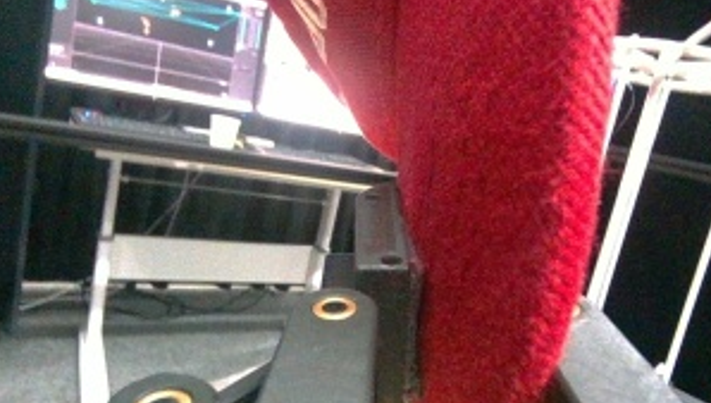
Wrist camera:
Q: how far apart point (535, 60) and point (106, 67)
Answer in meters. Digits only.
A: 1.55
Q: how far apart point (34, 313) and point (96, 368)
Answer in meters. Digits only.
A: 0.45
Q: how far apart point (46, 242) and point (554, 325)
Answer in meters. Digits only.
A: 2.10
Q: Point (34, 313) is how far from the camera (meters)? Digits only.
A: 1.74
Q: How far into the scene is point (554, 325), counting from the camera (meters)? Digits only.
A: 0.06
